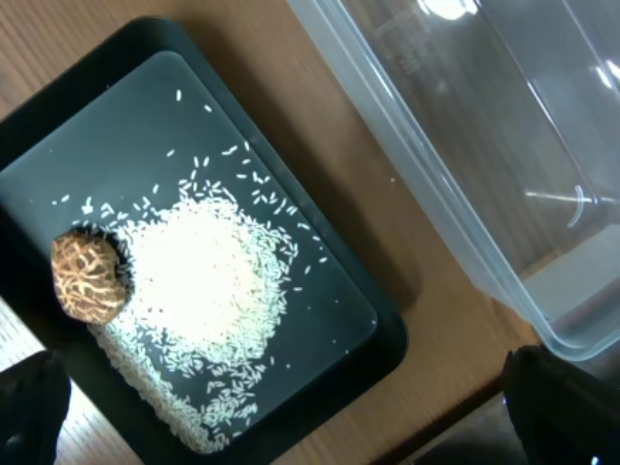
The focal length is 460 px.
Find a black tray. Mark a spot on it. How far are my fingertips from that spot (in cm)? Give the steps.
Where the fingertips would meet: at (283, 373), depth: about 9.5 cm
Black tray: at (33, 161), depth: about 31.2 cm
Ahead = object depth - fingertip depth = 31.2 - 9.5 = 21.7 cm
Right of the fingertips: about -17.2 cm
Down from the fingertips: about -6.7 cm
Straight-line distance = sqrt(ahead^2 + right^2 + down^2) = sqrt(21.7^2 + (-17.2)^2 + (-6.7)^2) = 28.5 cm
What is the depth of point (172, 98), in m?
0.314
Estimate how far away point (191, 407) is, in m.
0.331
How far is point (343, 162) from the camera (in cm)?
32.8
